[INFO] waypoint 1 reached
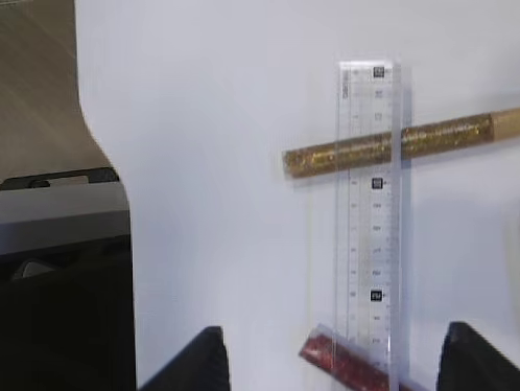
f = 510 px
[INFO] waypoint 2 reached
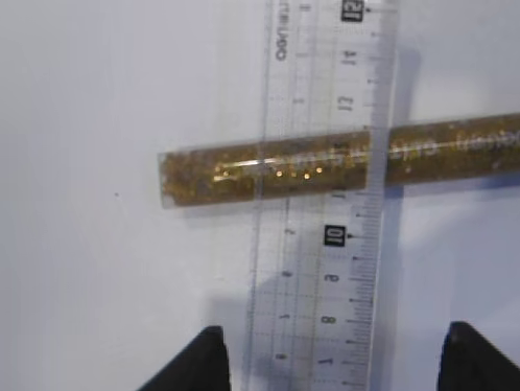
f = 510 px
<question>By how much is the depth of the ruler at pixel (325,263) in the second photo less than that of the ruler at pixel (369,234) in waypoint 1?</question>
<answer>0.123 meters</answer>
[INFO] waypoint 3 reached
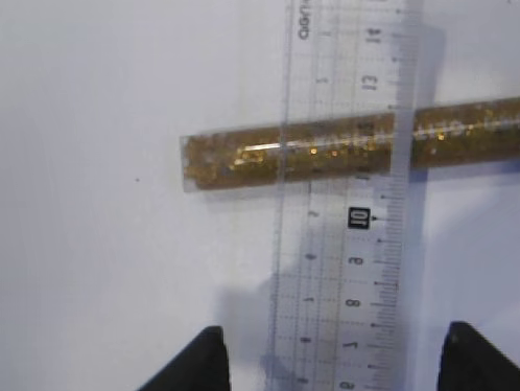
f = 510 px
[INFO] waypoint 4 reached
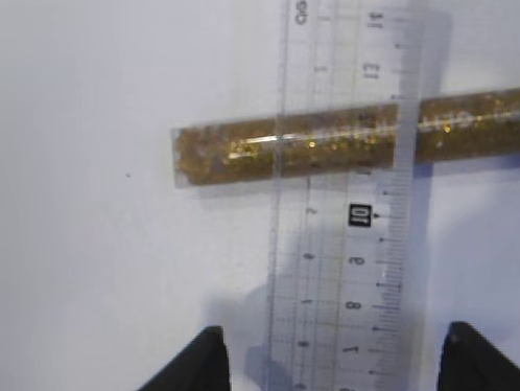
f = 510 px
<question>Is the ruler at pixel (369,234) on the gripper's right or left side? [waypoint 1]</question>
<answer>right</answer>
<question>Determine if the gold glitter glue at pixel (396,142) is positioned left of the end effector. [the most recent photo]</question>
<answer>no</answer>
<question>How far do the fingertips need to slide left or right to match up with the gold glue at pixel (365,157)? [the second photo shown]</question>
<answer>0.009 meters to the right</answer>
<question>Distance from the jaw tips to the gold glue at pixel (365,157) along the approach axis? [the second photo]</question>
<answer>roughly 0.016 meters</answer>
